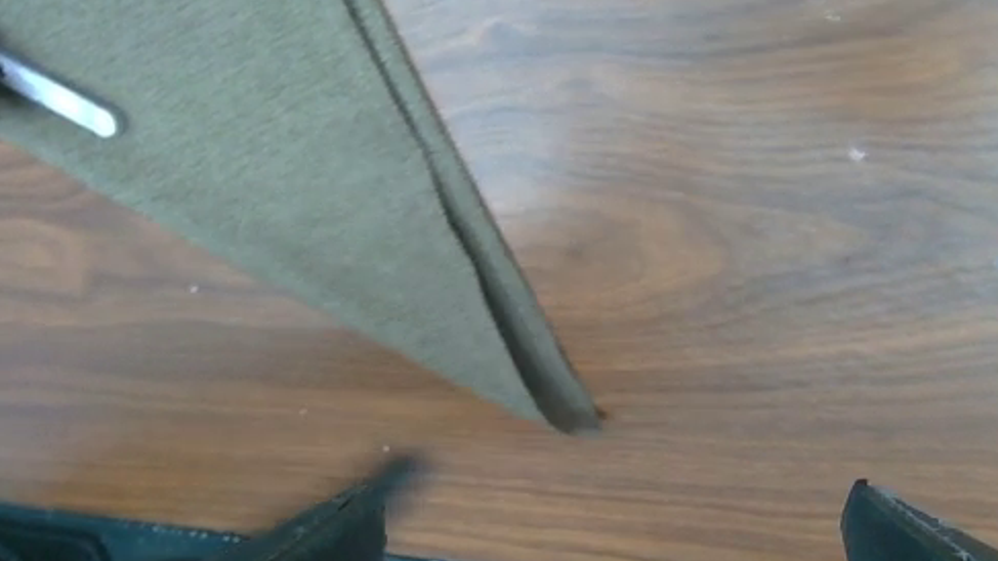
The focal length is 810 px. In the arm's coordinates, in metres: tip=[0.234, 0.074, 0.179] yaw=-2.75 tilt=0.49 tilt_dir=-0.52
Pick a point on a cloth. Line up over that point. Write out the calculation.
Cloth: at (285, 142)
Going straight down, the gripper lands at: (764, 236)
Gap right in the image ≈ -0.203 m
Gap up in the image ≈ 0.022 m
Image right, in the arm's axes = (cos(yaw), sin(yaw)) = (cos(-2.75), sin(-2.75)) = (-0.924, -0.382)
Image up, in the arm's axes = (-sin(yaw), cos(yaw)) = (0.382, -0.924)
Move = gap right * image right + gap up * image up = -0.203 * (-0.924, -0.382) + 0.022 * (0.382, -0.924) = (0.196, 0.057) m
New position = tip + move = (0.234, 0.074) + (0.196, 0.057) = (0.430, 0.131) m
Length of the move = sqrt(0.196^2 + 0.057^2) = 0.204 m
Lined up already (within 0.02 m)? 0.204 >= 0.02, so no
